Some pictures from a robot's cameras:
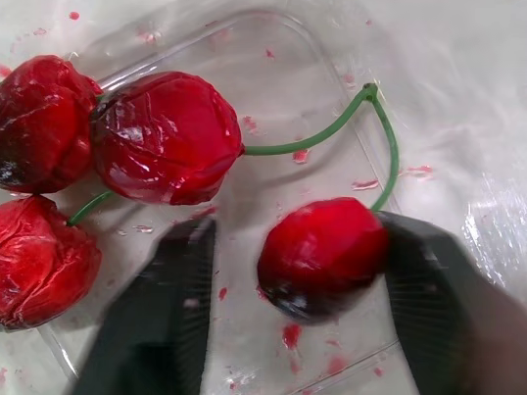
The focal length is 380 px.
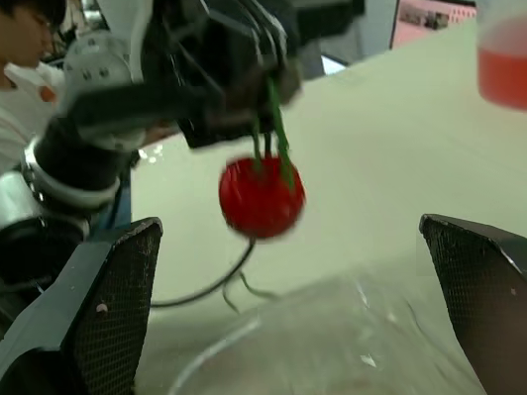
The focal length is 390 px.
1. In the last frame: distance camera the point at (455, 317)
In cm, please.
about 8.8 cm
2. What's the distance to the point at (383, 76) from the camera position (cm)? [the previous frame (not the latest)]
about 10.7 cm
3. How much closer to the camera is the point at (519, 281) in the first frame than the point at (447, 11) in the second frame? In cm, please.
75.9 cm
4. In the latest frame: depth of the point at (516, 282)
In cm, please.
about 6.7 cm
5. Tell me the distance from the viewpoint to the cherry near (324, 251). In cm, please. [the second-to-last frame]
about 7.9 cm
